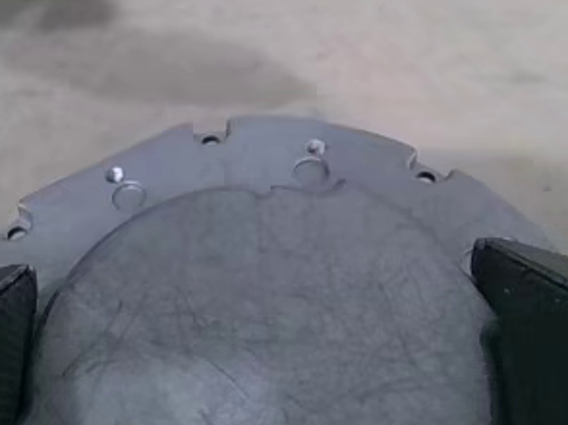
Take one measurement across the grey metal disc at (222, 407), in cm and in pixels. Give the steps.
Physical span ≈ 5.3 cm
Endpoints: (29, 407), (489, 407)
Span in pixels = 489 - 29 = 460 px
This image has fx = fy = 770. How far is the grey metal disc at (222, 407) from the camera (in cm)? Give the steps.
Depth = focal length * physical span / span in pixels = 770 * 5.3 / 460 = 8.9 cm
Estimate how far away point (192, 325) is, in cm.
9.2
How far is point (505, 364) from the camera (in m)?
0.09
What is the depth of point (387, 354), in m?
0.09
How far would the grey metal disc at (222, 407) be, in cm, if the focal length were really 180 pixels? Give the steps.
Depth = focal length * physical span / span in pixels = 180 * 5.3 / 460 = 2.1 cm
